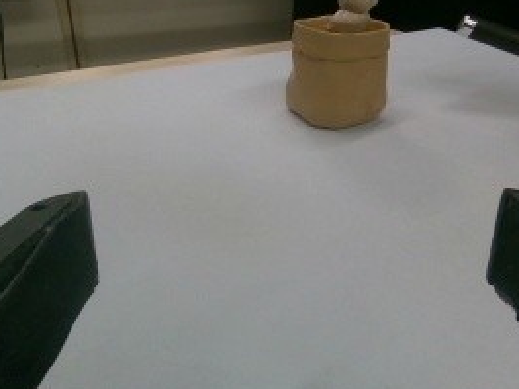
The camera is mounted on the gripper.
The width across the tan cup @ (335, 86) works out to 8 centimeters.
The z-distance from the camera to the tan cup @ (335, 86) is 33 centimeters.
